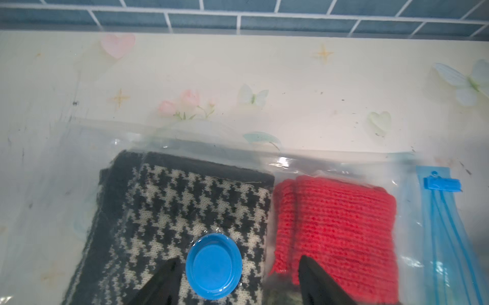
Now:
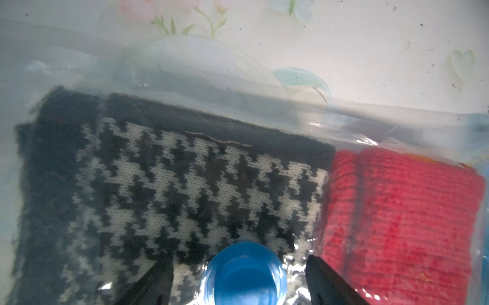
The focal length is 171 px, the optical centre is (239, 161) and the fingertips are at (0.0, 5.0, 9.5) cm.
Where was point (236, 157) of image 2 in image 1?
[210, 182]
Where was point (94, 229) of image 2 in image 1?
[131, 221]
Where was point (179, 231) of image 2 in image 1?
[176, 225]
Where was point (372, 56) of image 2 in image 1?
[310, 120]
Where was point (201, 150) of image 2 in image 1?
[192, 178]
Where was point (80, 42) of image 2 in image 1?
[137, 127]
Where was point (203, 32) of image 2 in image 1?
[201, 117]
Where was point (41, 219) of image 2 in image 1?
[104, 217]
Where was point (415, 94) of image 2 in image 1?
[346, 141]
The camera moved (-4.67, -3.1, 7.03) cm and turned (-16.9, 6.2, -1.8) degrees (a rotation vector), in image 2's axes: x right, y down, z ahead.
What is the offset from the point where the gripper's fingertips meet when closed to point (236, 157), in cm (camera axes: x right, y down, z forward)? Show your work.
Match in image 1: (210, 182)
Lens distortion: small
With the camera's turn undone = (210, 182) rotated by (16.9, -6.2, 1.8) degrees = (190, 130)
Shift in x = 190 − 236 = -46 px
Pixels from centre = 190 − 239 = -49 px
Depth = (focal length × move right − pixels from centre × move ahead) ÷ shift = (171 × (-4.67) − (-49) × 7.03) ÷ (-46) = (-798.57 − (-344.47)) ÷ (-46) = -454.1 ÷ (-46) = 9.9 cm
Right of the camera = (x − centre x) × depth ÷ focal length = (236 − 239) × 9.9 ÷ 171 = -0.2 cm
Down from the camera = (y − centre y) × depth ÷ focal length = (157 − 161) × 9.9 ÷ 171 = -0.2 cm
Offset = (right, down, depth) − fingertips = (-0.2, -0.2, 9.9) − (0.0, 5.0, 9.5) = (-0.2, -5.2, 0.4) cm
Between the fingers? no
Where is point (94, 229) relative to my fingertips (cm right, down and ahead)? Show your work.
Match in image 1: (131, 221)
Lens distortion: small
With the camera's turn undone = (131, 221) rotated by (16.9, -6.2, 1.8) degrees = (109, 167)
Shift in y = 167 − 229 = -62 px
Pixels from centre = 167 − 161 = 6 px
Depth = (focal length × move down − pixels from centre × move ahead) ÷ shift = (171 × (-3.1) − 6 × 7.03) ÷ (-62) = (-530.1 − 42.18) ÷ (-62) = -572.28 ÷ (-62) = 9.2 cm
Right of the camera ≈ -7.8 cm
Down from the camera ≈ 3.4 cm
Offset = (right, down, depth) − fingertips = (-7.8, 3.4, 9.2) − (0.0, 5.0, 9.5) = (-7.8, -1.6, -0.3) cm
Between the fingers? no
